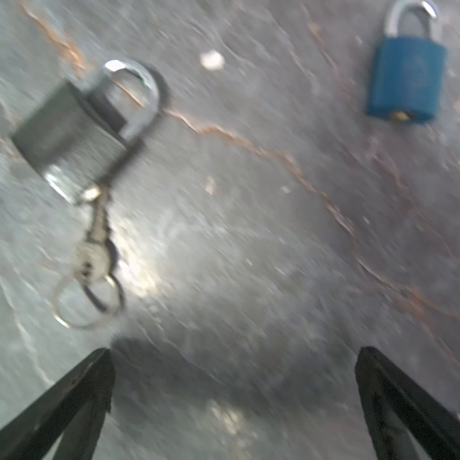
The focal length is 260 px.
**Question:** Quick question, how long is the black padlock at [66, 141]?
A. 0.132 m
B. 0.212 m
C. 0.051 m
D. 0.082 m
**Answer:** C.

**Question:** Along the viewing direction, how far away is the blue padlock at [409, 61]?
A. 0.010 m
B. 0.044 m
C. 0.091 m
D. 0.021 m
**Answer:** C.

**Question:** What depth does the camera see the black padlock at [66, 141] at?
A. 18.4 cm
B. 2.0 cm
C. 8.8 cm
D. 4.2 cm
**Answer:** C.

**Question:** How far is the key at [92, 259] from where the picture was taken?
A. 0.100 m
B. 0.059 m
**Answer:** A.

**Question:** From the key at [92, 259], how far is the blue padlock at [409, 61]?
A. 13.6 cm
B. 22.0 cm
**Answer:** A.

